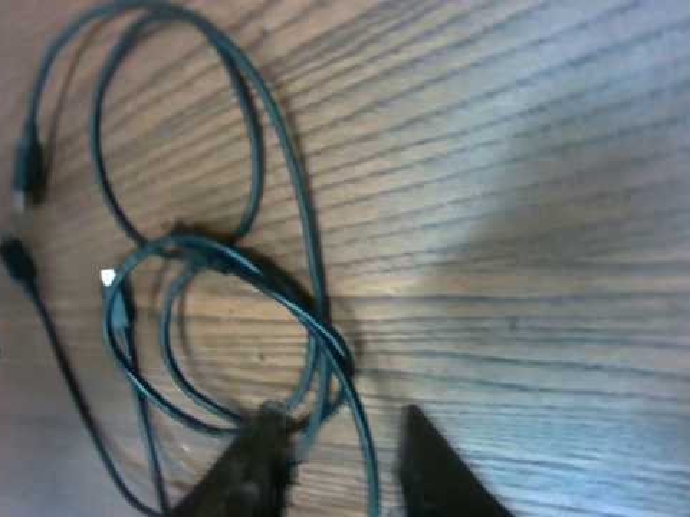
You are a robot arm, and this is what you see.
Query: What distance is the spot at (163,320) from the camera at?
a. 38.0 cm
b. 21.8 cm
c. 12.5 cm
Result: b
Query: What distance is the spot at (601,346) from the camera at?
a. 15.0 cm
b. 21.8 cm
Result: a
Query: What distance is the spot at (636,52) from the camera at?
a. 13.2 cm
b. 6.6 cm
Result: a
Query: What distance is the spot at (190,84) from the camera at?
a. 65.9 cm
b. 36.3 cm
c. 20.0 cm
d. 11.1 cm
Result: c
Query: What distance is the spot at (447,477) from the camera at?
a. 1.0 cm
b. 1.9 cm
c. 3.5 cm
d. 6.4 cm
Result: d
